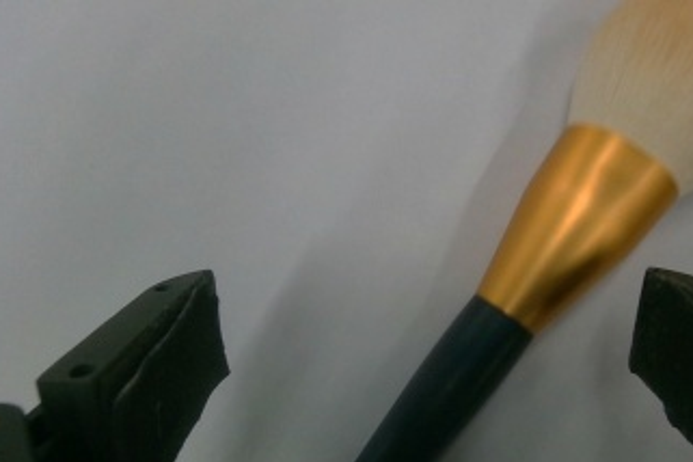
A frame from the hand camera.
For a narrow frame that holds only half the photo, right or left, which half should go in so the gold ferrule is excluded?
A. left
B. right
A

A card covers exactly one half of the image, left or right. Which half must it be if the gold ferrule is showing?
A. right
B. left
B

